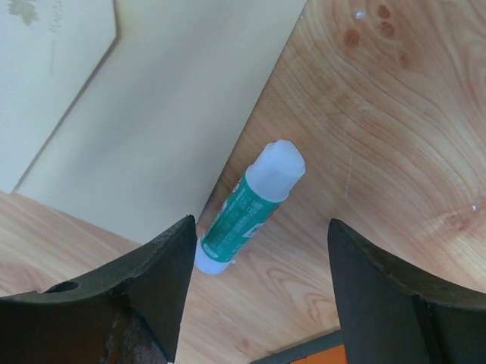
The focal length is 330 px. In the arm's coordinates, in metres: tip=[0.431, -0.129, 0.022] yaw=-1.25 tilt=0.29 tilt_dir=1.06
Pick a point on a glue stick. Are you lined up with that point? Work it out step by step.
Glue stick: at (272, 176)
Spot straight below the gripper: (262, 223)
Error right in the picture: about 0.005 m
Error up in the picture: about 0.034 m
Picture right, in the arm's axes = (cos(yaw), sin(yaw)) = (cos(-1.25), sin(-1.25)) = (0.315, -0.949)
Picture up, in the arm's axes = (-sin(yaw), cos(yaw)) = (0.949, 0.315)
Move = error right * picture right + error up * picture up = 0.005 * (0.315, -0.949) + 0.034 * (0.949, 0.315) = (0.034, 0.006) m
Target = tip + move = (0.431, -0.129) + (0.034, 0.006) = (0.465, -0.123) m
Length of the move = sqrt(0.034^2 + 0.006^2) = 0.035 m
Lined up (within 0.02 m)? 0.035 >= 0.02, so no
